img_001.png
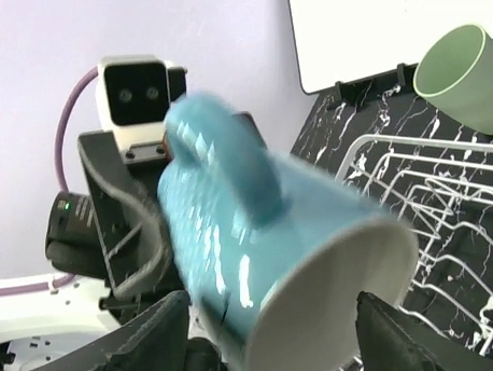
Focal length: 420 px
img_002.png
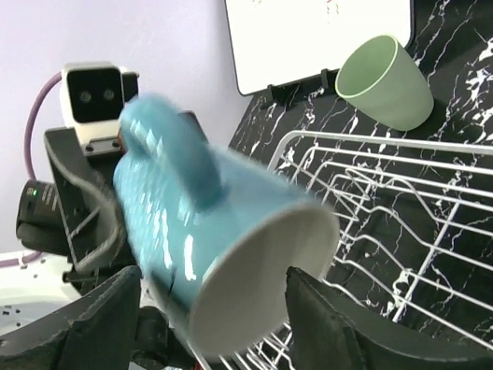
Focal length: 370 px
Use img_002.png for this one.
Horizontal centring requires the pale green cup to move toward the left.
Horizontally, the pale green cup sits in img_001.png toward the right.
